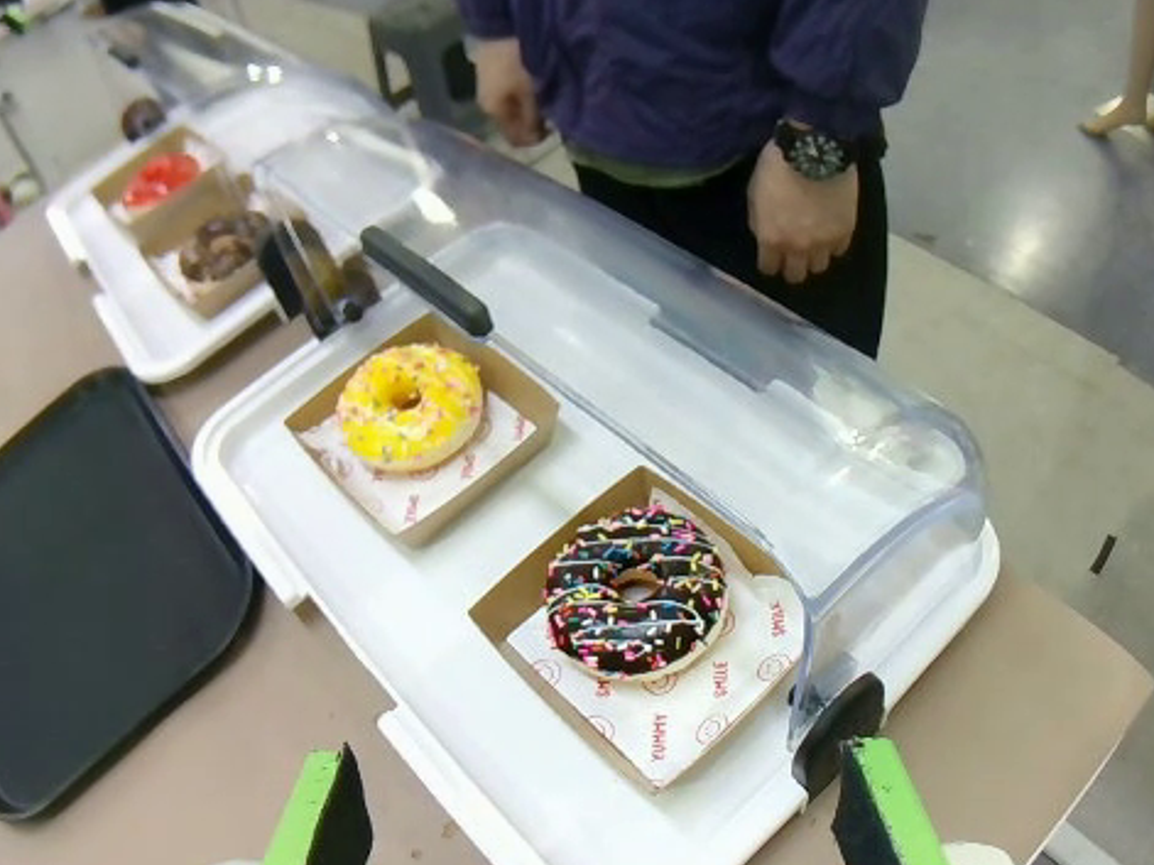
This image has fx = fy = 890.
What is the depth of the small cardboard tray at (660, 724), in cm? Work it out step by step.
Real size ≈ 14.2 cm
Edge pixels: (559, 528), (747, 717)
Size in pixels = sqrt((747 - 559)^2 + (717 - 528)^2) = 267 px
Distance = focal length * real size / size in pixels = 890 * 14.2 / 267 = 47.3 cm
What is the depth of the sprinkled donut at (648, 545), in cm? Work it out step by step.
Real size ≈ 9.1 cm
Edge pixels: (545, 593), (726, 593)
Size in pixels = 726 - 545 = 181 px
Distance = focal length * real size / size in pixels = 890 * 9.1 / 181 = 44.7 cm
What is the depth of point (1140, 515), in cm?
143.8
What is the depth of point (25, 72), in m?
2.060
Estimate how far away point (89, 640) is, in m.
0.504
